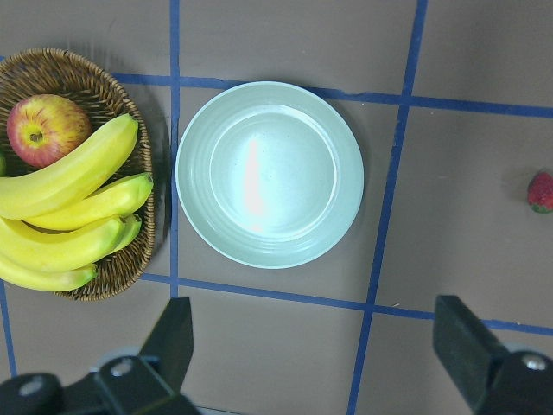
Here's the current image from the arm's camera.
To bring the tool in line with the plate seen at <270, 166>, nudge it left.
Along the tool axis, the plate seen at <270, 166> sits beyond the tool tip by 282 mm.
